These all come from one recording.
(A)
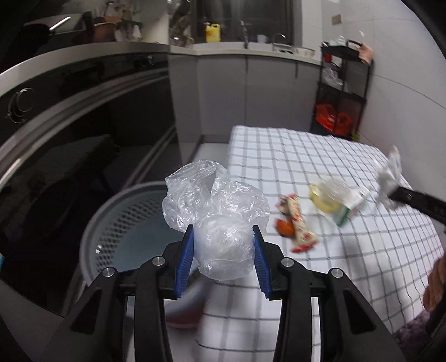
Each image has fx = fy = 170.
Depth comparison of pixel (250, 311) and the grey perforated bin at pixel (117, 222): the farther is the grey perforated bin at pixel (117, 222).
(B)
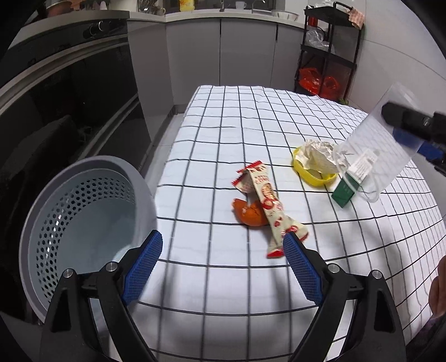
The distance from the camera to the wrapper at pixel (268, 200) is 153 mm.
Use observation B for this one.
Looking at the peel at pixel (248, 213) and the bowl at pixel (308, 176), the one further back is the bowl.
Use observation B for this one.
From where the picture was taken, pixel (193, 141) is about 269 mm away.
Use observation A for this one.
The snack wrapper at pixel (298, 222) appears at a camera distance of 242 mm.
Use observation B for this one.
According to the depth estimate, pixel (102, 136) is 436 mm from the camera.
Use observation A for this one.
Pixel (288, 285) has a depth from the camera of 64 mm.
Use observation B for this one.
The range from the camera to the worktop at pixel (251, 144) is 269 mm.
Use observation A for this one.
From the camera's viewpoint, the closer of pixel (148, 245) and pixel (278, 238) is pixel (278, 238).
